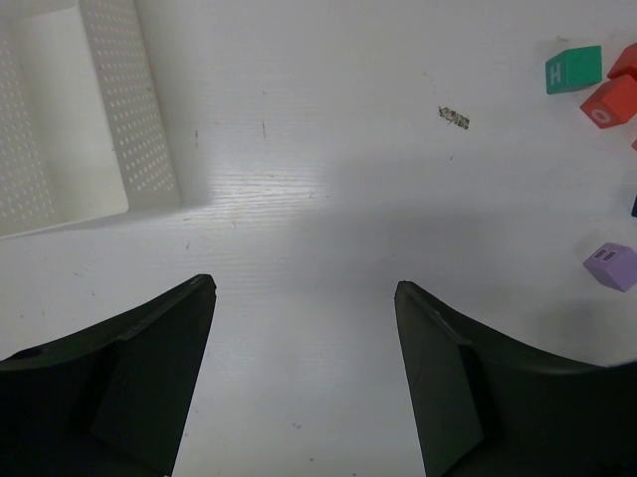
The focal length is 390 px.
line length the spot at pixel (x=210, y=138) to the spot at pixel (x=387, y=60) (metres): 0.177
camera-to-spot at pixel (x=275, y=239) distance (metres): 0.374
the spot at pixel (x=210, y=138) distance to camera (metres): 0.364
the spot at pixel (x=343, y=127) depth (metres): 0.359
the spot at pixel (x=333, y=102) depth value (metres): 0.356
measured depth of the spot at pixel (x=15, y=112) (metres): 0.344
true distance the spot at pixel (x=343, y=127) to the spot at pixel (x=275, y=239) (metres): 0.123
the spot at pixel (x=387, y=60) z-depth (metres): 0.350
